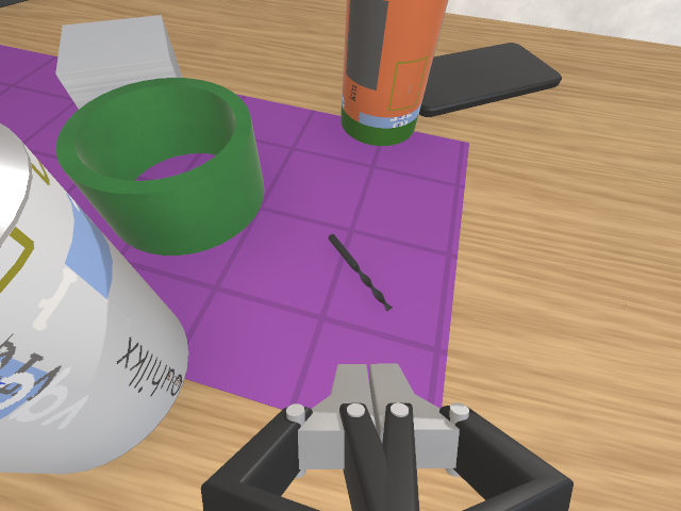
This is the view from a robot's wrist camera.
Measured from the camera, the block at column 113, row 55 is 7.5 in away.
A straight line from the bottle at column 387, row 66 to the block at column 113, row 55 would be 6.1 in long.
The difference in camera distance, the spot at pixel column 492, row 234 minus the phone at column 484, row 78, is -3.3 in.
